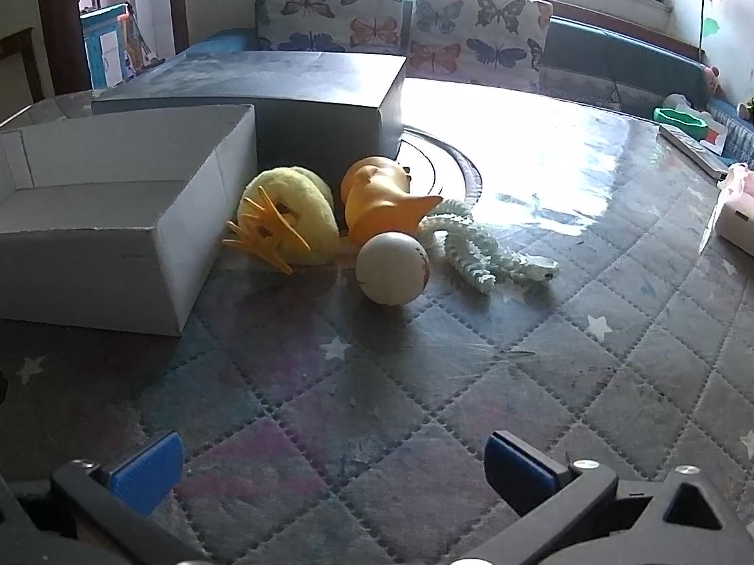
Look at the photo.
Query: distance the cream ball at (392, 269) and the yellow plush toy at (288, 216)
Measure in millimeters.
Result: 69 mm
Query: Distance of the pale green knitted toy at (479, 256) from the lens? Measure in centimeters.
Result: 28 cm
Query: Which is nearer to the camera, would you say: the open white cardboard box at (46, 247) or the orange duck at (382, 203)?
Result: The open white cardboard box
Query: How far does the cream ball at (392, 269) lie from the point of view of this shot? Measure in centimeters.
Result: 23 cm
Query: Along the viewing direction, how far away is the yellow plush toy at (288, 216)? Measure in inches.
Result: 10 in
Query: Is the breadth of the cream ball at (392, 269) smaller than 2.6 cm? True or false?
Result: False
